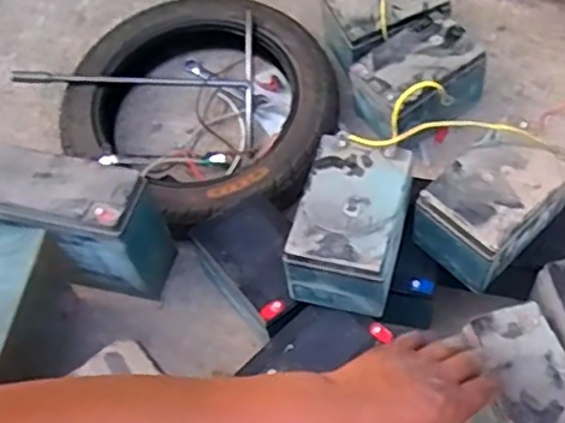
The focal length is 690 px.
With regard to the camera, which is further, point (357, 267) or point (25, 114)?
point (25, 114)

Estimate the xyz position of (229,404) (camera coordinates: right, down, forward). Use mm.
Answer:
(-31, 114, 408)

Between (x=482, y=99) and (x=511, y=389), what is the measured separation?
0.495 m

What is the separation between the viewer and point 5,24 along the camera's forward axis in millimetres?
1121

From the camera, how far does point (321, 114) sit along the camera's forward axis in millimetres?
892

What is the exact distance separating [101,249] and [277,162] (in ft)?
0.759

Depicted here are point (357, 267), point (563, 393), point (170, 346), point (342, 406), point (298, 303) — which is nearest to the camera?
point (342, 406)

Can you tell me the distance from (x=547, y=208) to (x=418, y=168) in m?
0.245

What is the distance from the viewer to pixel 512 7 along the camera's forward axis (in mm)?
1029

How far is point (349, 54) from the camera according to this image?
3.083 feet

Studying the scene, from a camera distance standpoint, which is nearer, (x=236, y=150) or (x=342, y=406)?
(x=342, y=406)

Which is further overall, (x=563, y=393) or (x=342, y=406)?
(x=563, y=393)

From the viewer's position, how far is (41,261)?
0.750m

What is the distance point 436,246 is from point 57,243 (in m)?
0.403

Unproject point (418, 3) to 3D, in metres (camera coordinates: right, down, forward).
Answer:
(0.183, -0.277, 0.929)

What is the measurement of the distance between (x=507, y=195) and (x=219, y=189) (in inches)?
14.10

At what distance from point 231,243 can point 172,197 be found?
0.130 meters

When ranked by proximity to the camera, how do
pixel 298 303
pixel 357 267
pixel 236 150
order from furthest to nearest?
1. pixel 236 150
2. pixel 298 303
3. pixel 357 267

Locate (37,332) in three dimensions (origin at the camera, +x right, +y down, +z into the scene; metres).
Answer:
(-0.255, 0.129, 0.761)

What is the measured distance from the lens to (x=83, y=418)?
0.350m

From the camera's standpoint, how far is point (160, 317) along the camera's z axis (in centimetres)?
83.8

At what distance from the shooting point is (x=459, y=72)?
2.870 ft

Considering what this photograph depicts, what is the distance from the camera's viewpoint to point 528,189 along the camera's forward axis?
66.6 centimetres
